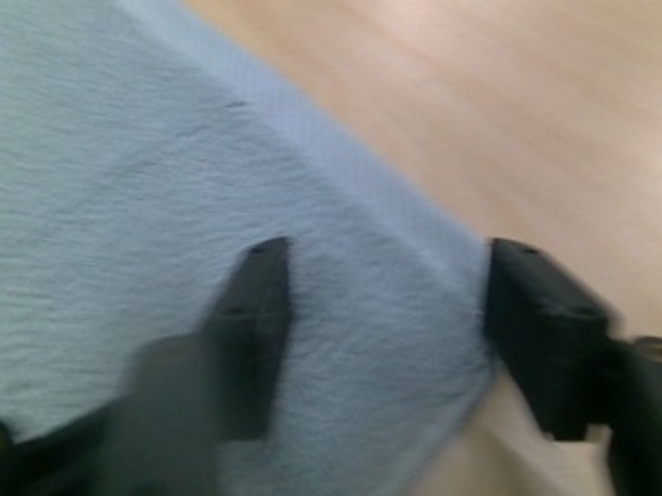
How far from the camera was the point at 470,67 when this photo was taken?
0.540 ft

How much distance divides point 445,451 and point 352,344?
0.036m

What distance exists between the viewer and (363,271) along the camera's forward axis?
0.139 m

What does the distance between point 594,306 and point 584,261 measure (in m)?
0.063

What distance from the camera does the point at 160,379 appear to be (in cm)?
6.5

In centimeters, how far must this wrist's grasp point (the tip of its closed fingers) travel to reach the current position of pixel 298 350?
3.0

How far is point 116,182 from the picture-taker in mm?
169

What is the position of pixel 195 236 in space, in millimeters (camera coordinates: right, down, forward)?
(-46, -4, 155)

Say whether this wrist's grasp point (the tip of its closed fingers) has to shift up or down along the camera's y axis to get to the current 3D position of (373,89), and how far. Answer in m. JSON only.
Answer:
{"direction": "up", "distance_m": 0.064}

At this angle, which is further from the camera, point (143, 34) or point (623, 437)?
point (143, 34)

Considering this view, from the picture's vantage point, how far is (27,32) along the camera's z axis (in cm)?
19.7

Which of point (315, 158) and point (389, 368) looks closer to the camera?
point (389, 368)

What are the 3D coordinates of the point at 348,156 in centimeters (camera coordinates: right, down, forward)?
(0.6, -3.3, 16.0)

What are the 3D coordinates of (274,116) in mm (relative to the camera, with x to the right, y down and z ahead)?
(-22, -50, 173)

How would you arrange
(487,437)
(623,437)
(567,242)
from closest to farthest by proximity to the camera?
(623,437), (487,437), (567,242)

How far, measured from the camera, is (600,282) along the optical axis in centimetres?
12.5

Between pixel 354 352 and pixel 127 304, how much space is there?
7.1cm

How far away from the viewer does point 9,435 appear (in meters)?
0.062

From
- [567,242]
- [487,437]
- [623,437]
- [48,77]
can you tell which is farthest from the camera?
[48,77]

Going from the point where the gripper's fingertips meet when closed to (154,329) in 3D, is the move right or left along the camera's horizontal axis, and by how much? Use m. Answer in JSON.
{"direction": "left", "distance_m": 0.064}

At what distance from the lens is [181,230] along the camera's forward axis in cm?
15.7

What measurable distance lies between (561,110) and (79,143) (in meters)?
0.179

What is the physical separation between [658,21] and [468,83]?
0.086 m

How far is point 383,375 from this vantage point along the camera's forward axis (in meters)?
0.113

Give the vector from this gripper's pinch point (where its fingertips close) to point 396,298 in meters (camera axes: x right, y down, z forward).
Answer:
(0.006, 0.008, 0.018)

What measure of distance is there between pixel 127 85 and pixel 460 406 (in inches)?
6.85

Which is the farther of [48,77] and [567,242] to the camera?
[48,77]
